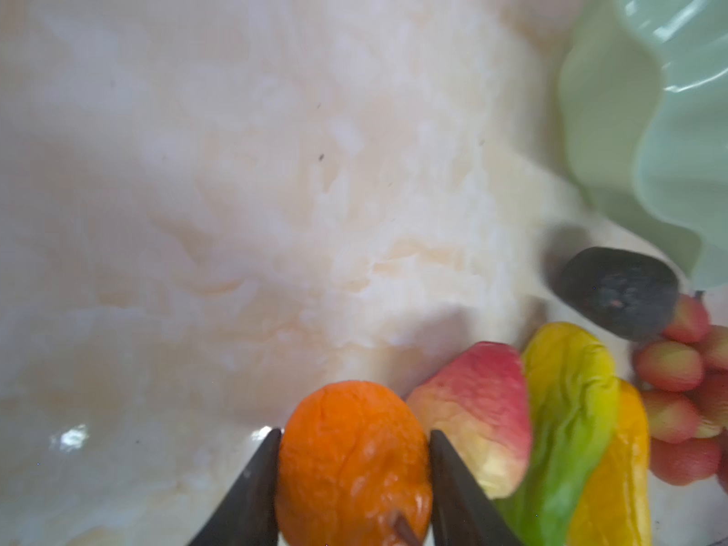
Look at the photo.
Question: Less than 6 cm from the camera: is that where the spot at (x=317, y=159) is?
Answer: no

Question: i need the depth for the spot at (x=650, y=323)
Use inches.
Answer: 7.1 in

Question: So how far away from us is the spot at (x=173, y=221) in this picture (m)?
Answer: 0.107 m

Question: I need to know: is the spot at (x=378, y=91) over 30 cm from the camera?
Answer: no

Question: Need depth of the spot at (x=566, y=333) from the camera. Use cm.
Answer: 17.9 cm

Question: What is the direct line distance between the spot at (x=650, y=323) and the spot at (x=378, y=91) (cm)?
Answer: 19.4 cm

